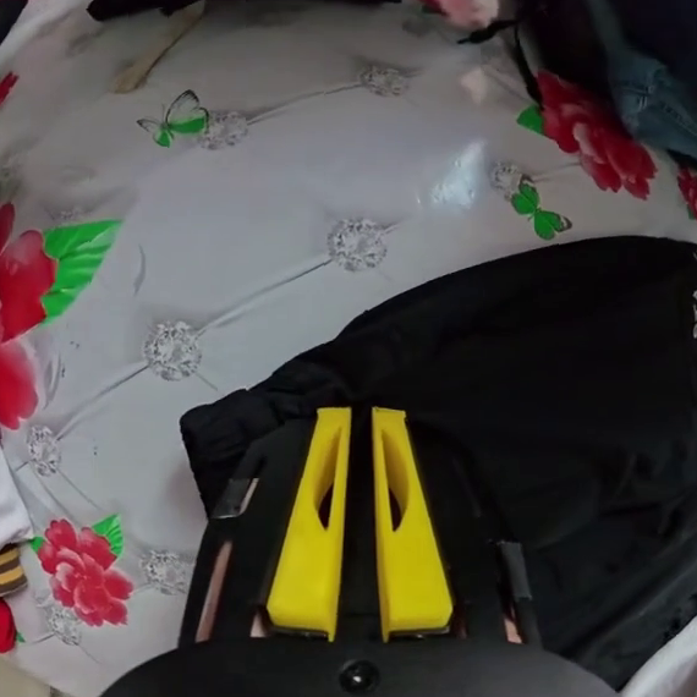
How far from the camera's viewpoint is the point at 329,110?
21.2 centimetres

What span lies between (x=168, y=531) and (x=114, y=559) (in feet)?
0.17

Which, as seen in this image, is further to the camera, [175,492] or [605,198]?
[605,198]

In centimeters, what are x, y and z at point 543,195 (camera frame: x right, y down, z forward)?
(14.2, -12.1, 22.2)

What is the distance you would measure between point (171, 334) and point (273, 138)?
0.461 feet

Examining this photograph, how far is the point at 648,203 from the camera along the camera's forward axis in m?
0.24

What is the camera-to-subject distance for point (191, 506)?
0.18m

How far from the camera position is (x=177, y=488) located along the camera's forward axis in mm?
180

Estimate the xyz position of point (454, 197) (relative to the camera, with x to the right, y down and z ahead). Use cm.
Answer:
(6.8, -10.3, 21.3)

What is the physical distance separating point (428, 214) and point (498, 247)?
0.05 metres

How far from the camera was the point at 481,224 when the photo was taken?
213 millimetres

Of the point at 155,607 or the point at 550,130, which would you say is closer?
the point at 155,607

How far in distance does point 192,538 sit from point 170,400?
0.09 meters

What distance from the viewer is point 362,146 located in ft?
0.69

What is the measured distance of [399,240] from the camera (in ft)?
0.68

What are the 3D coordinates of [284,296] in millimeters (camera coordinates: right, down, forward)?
(-37, -30, 197)

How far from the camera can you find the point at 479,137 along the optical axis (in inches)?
8.71

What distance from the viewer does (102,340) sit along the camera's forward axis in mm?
183

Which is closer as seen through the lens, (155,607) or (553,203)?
(155,607)

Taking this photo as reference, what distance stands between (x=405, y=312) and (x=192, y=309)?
4.90 inches

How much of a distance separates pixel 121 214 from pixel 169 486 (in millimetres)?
175
